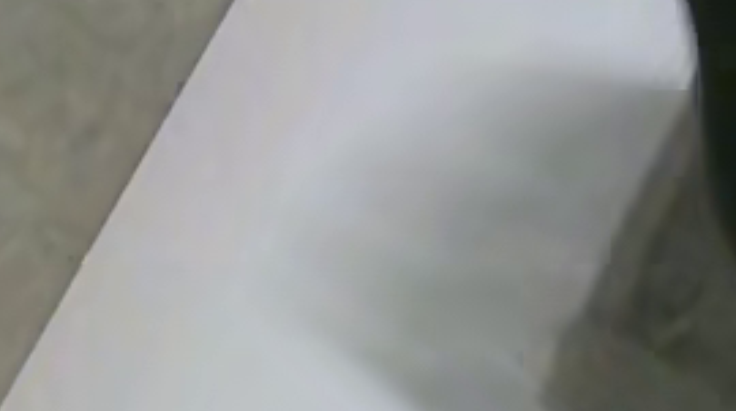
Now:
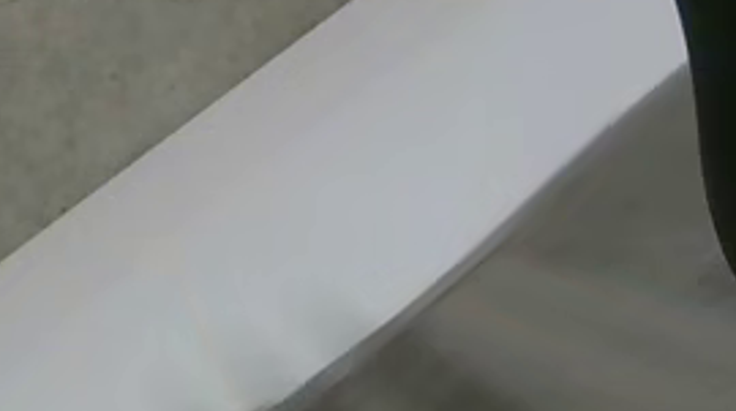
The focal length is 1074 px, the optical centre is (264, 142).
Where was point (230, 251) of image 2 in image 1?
[436, 12]
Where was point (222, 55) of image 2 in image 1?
out of view
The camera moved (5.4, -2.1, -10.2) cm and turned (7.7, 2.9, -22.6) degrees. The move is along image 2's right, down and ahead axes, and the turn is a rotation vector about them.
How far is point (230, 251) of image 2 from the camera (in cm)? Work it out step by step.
In image 1: (436, 12)
Lens distortion: small
Without the rotation = (436, 12) rotated by (-7.7, -2.9, 22.6) degrees = (390, 218)
Parallax in x = 390 - 230 = 160 px
Pixels from centre = 390 - 264 = 126 px
Depth = (focal length * move right - pixels from centre * move ahead) / parallax = (1074 * 5.4 - 126 * (-10.2)) / 160 = (5799.6 - (-1285.2)) / 160 = 7084.8 / 160 = 44.3 cm
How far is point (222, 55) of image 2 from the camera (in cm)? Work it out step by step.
In image 1: out of view, so can't triangulate
Estimated depth ~ 67.3 cm
